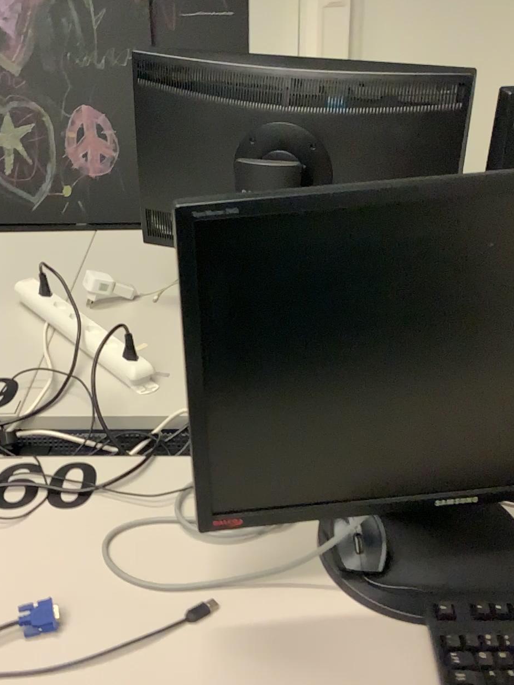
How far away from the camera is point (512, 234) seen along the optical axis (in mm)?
848

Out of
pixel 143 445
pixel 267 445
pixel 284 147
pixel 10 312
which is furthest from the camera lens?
pixel 10 312

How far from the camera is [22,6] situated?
365 centimetres

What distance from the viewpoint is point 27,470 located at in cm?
122

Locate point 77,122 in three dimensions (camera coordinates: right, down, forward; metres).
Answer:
(-0.80, -0.98, 3.86)

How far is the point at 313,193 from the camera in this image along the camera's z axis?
0.80m

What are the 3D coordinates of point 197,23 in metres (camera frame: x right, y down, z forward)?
(-0.26, -1.38, 3.75)

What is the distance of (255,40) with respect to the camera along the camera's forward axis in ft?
12.4

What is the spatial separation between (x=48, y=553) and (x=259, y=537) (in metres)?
0.26

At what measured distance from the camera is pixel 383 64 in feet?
4.45

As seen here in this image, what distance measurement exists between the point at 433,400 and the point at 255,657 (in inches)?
12.8

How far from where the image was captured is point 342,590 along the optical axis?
1017 mm

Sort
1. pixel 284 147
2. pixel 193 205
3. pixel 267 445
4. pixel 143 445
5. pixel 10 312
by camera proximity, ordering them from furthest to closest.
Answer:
pixel 10 312 → pixel 284 147 → pixel 143 445 → pixel 267 445 → pixel 193 205

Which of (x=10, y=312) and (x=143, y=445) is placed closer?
(x=143, y=445)

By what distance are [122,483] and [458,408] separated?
19.3 inches

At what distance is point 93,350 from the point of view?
4.94ft

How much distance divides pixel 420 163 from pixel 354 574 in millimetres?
671

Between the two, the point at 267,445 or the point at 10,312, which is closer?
the point at 267,445

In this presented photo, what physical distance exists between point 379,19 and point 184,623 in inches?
128

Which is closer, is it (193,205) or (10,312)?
(193,205)

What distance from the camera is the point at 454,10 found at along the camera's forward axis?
365 cm

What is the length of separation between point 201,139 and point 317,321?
27.2 inches

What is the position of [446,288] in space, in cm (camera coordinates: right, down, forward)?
(18, -5, 87)
